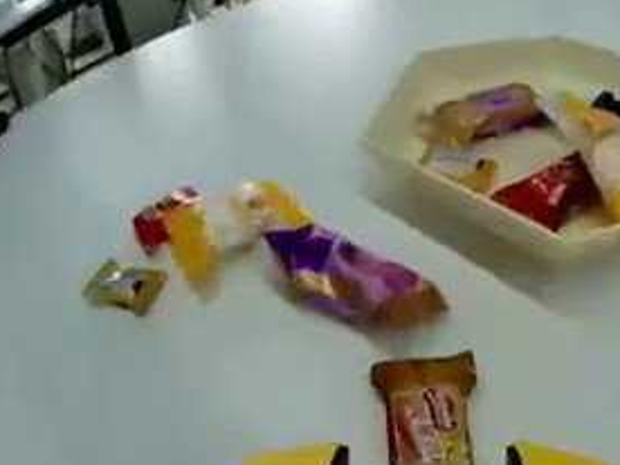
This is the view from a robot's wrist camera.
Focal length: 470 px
Query: Determine whether point [517, 221] or the small brown wrapped sweet at [120, 281] is closer to the camera. Format: JSON
Result: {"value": "point [517, 221]"}
Query: Find which of point [144, 21] and point [463, 358] lies farther from the camera. Format: JSON
Result: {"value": "point [144, 21]"}
Query: Which of the two, point [272, 84] or point [470, 315], is further from the camera? Format: JSON
Result: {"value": "point [272, 84]"}
Query: Report the depth value at the purple wrapped sweet at [344, 272]. Answer in cm. Format: JSON
Result: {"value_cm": 18.1}
